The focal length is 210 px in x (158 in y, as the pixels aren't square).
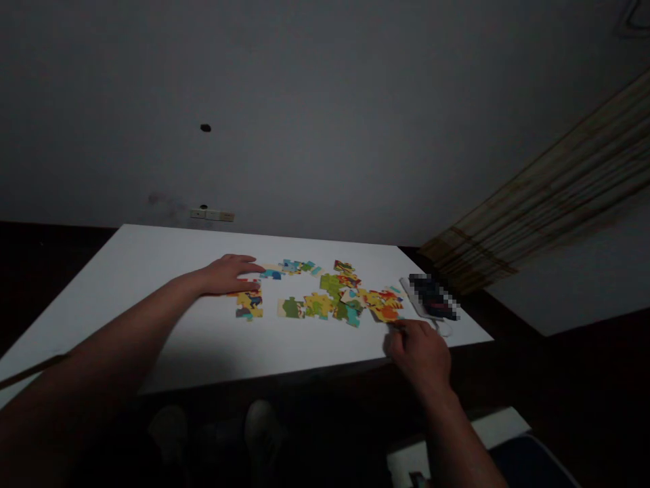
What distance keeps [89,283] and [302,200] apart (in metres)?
1.248

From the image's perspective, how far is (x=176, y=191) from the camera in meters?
1.049

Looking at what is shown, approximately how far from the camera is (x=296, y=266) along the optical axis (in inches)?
21.69

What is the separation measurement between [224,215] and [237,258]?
927 mm

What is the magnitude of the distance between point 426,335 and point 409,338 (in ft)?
0.100

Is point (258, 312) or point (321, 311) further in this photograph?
point (321, 311)

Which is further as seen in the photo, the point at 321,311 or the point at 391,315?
the point at 391,315

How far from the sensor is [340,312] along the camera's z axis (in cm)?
47.3

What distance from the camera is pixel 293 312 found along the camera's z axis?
42.6 cm

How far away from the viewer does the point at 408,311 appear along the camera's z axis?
55.1 cm

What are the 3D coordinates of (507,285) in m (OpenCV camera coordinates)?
(1.336, 0.408, 1.740)

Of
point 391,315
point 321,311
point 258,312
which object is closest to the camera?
point 258,312

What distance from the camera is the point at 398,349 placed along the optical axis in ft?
1.330

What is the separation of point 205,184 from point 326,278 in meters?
1.022

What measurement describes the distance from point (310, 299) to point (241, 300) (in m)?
0.151

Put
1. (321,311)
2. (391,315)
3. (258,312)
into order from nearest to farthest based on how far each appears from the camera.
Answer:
(258,312) < (321,311) < (391,315)

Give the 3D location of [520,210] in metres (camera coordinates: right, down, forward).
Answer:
(1.422, -0.322, 1.729)

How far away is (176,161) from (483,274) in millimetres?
2393

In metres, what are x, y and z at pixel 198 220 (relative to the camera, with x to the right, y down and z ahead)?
(-0.797, -0.190, 1.221)

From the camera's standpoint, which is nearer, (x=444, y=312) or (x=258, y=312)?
(x=258, y=312)

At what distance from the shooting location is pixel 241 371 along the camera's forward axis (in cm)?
30.2

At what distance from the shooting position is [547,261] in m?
1.579

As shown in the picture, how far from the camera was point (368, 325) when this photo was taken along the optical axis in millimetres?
471
